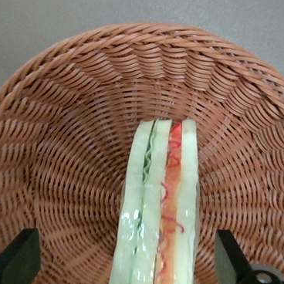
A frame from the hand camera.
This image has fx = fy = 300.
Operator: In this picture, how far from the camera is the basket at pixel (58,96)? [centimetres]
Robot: 25.0
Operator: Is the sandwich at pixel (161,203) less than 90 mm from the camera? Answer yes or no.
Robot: no
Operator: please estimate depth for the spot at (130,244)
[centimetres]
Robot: 18.8
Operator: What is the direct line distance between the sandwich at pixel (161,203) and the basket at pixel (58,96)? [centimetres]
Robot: 12.5
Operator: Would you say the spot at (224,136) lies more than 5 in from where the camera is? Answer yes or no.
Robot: yes
